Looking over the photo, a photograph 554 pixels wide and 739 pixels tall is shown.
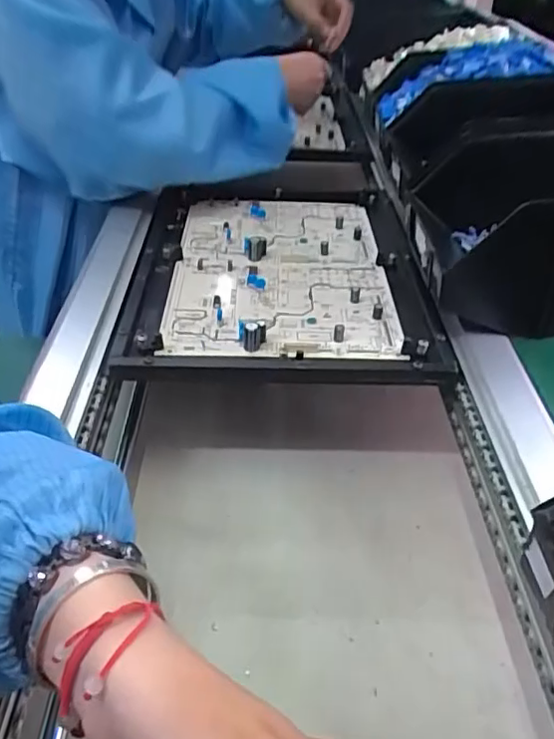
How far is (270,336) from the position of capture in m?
0.474

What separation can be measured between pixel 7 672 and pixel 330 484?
0.297 m

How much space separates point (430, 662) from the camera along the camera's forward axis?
1.244 ft

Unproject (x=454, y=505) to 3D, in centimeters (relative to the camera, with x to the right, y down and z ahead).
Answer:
(14.6, 11.1, 47.5)

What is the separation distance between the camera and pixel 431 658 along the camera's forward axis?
381 mm

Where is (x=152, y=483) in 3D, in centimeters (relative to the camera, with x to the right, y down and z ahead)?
(-10.4, 9.6, 48.7)

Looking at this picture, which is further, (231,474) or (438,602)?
(231,474)

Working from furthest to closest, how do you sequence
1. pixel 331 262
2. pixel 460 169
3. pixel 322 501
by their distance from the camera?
pixel 331 262
pixel 460 169
pixel 322 501

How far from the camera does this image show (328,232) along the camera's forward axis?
2.049ft

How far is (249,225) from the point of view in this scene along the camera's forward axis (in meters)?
0.622

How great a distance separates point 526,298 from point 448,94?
1.059 feet

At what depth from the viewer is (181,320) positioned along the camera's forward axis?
0.488m

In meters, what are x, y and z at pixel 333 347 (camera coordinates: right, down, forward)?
(0.045, -0.018, 0.465)

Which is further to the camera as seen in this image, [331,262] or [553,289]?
[331,262]

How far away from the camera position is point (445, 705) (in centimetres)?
35.9

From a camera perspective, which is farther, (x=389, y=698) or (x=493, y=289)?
(x=493, y=289)

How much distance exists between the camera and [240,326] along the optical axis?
47.1cm

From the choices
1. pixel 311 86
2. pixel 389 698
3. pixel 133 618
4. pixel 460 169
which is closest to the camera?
pixel 133 618

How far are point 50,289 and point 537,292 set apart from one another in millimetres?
565

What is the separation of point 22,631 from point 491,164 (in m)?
0.508

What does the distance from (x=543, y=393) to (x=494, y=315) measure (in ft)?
0.255

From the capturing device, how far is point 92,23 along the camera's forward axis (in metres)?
0.539
